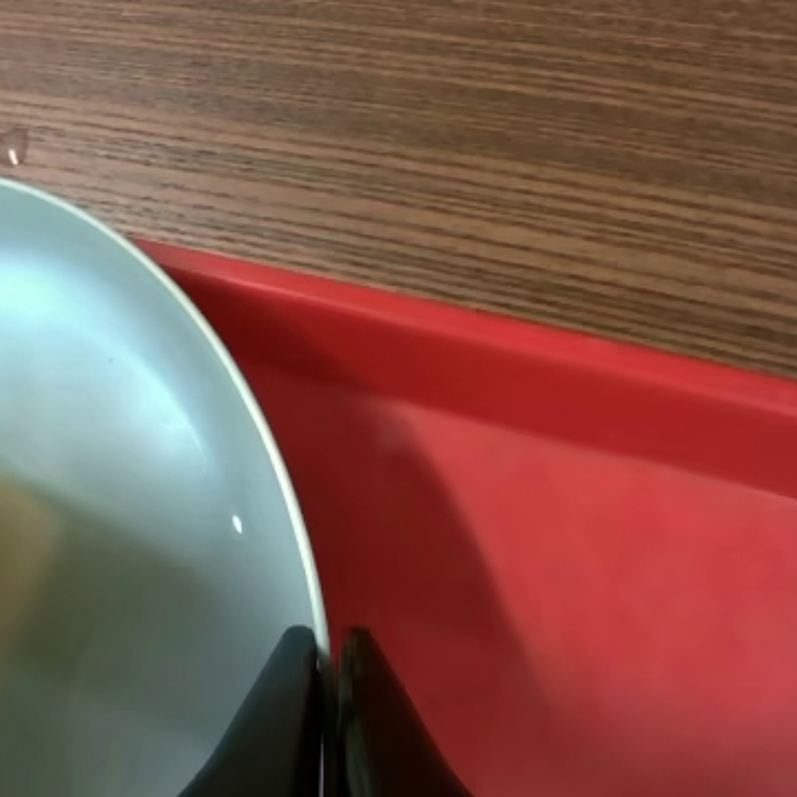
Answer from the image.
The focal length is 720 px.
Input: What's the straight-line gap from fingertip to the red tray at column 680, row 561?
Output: 6.1 cm
